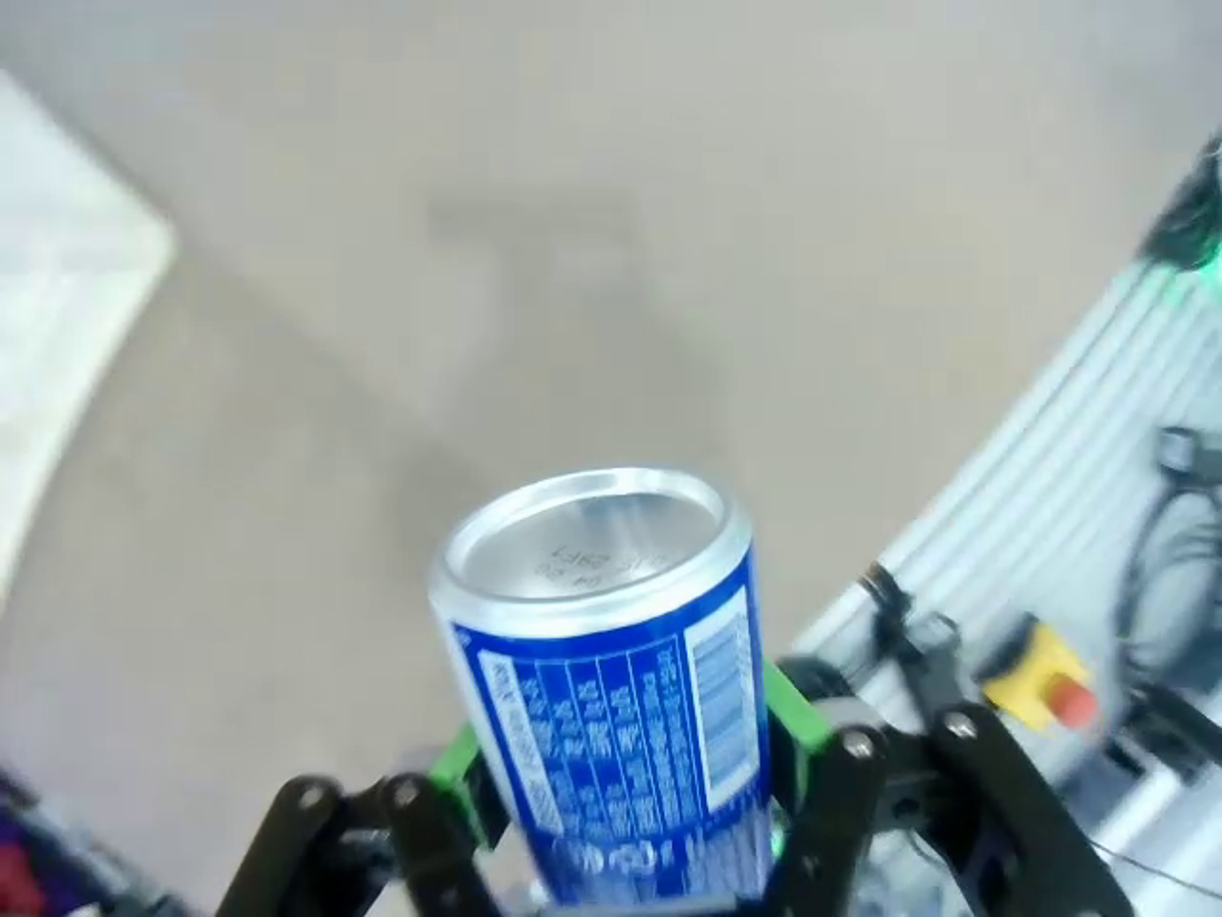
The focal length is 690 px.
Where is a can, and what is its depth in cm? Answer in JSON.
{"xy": [613, 698], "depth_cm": 9.4}
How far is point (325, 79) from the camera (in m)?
0.241
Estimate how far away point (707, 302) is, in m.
0.290
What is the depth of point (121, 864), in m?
0.350
